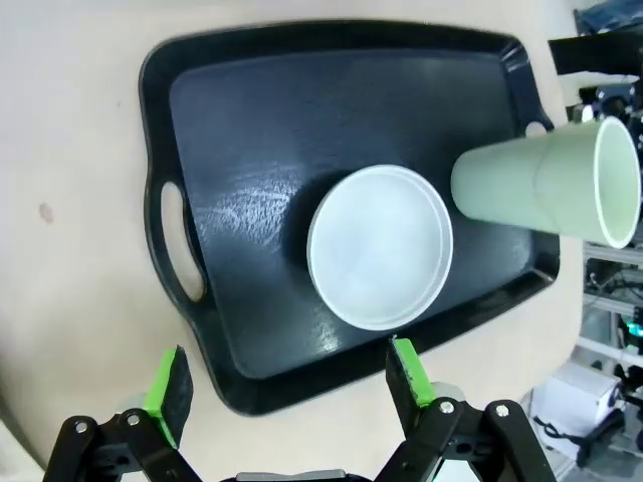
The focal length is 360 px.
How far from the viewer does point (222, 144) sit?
0.258m

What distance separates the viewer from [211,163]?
25.7 cm

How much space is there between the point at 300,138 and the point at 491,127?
21.0 cm

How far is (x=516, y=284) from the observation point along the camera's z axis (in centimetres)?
36.2

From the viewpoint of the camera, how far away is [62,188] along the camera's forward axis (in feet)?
0.736

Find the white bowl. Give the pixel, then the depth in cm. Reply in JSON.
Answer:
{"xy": [380, 260], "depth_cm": 25.7}

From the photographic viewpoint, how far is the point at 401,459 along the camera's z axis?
0.080 meters

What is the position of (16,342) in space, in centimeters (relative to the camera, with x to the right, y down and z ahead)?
(-24.1, 7.7, 21.9)

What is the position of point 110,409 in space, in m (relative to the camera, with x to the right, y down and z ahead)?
(-0.169, 0.134, 0.250)

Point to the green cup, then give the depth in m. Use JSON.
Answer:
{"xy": [543, 185], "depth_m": 0.216}

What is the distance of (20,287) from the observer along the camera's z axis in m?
0.218

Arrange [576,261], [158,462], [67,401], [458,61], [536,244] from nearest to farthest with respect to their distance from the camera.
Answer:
[158,462] < [67,401] < [458,61] < [536,244] < [576,261]

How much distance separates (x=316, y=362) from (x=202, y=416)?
0.110 metres

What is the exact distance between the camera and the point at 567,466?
2065 millimetres

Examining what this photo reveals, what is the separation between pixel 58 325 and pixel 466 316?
0.363 m

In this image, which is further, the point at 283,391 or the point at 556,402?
the point at 556,402

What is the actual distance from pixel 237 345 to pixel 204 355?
0.035 metres

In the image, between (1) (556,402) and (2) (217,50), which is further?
(1) (556,402)

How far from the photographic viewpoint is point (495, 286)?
0.360m
